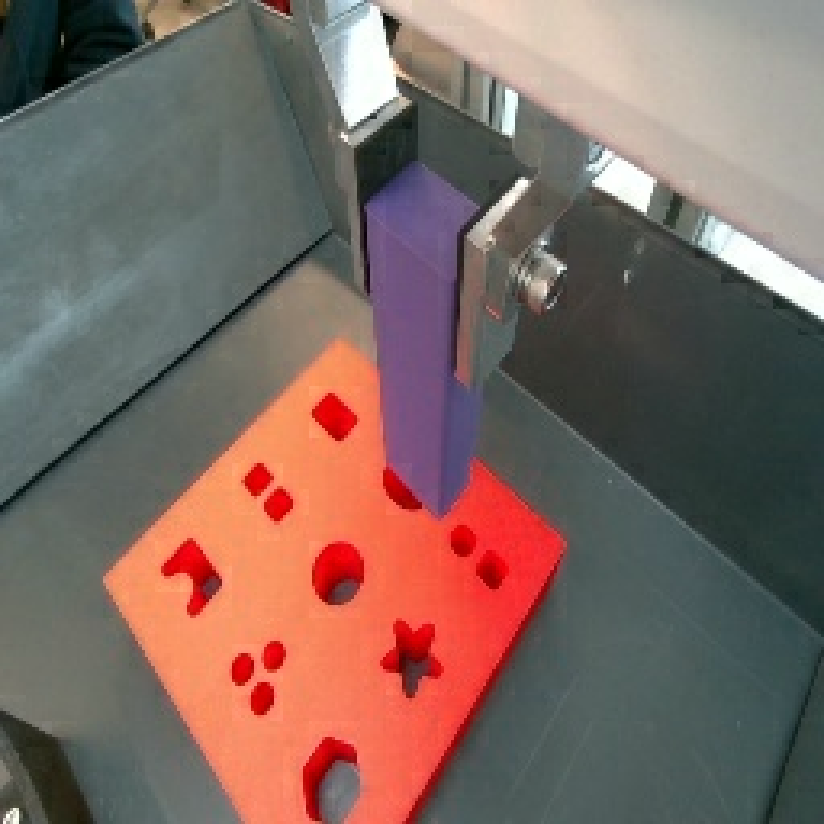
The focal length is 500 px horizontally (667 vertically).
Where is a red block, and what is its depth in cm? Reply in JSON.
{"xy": [291, 606], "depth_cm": 33.0}
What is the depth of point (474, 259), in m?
0.111
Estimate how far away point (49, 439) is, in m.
0.446
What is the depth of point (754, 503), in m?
0.359
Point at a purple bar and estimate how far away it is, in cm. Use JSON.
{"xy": [413, 223], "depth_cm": 12.7}
